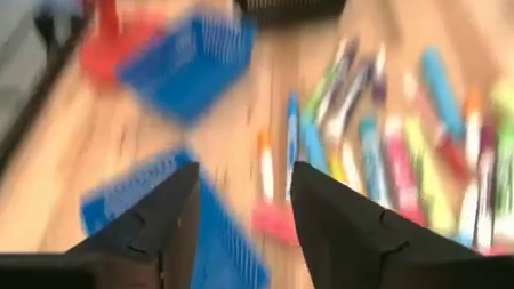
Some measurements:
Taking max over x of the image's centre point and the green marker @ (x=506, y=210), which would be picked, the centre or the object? the object
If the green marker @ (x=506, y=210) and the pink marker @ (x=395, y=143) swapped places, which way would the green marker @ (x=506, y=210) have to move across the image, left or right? left
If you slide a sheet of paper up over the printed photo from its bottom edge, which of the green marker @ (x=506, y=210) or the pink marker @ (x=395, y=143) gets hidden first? the green marker
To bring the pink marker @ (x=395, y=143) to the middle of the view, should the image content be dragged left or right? left
